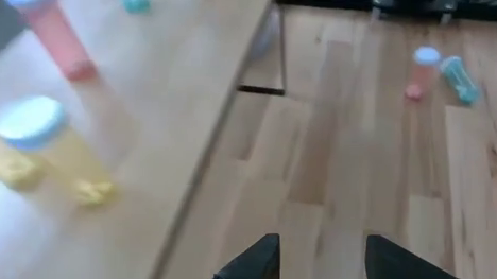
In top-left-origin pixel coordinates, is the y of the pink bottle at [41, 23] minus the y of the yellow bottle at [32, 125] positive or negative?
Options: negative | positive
negative
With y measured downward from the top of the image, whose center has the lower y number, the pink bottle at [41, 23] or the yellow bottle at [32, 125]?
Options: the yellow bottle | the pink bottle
the pink bottle
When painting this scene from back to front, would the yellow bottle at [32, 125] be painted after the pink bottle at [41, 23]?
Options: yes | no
yes
